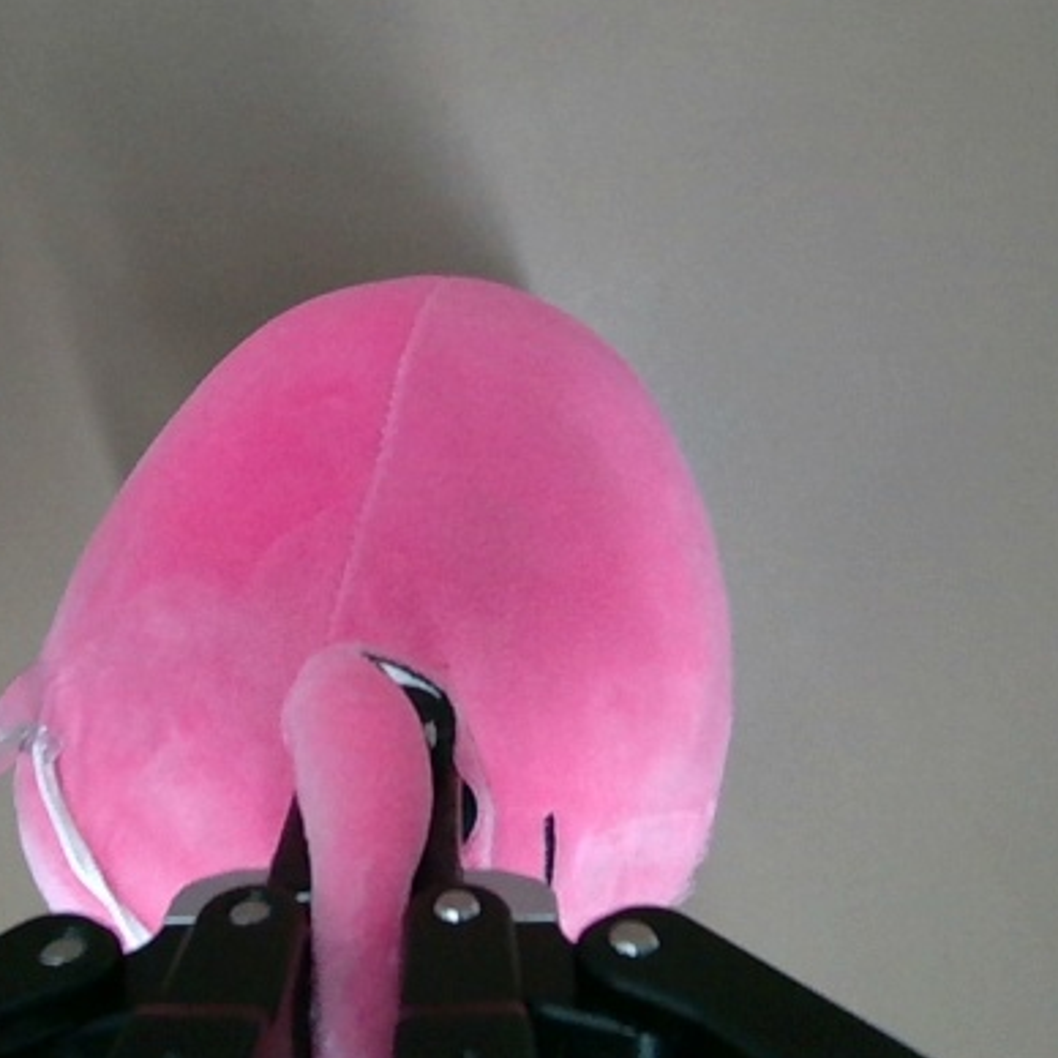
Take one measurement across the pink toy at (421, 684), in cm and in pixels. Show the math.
True span ≈ 13.0 cm
Opposite edges: (122, 488), (695, 864)
Apparent span = √((695 − 122)² + (864 − 488)²) = 685 px
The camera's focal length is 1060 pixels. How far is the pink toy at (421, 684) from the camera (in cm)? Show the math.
Distance = focal length × true span / apparent span = 1060 × 13.0 / 685 = 20.1 cm
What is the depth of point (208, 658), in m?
0.172
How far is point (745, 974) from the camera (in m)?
0.104
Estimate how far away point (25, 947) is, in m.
0.109
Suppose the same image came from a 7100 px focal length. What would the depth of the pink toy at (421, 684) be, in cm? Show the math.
Distance = focal length × true span / apparent span = 7100 × 13.0 / 685 = 134.7 cm
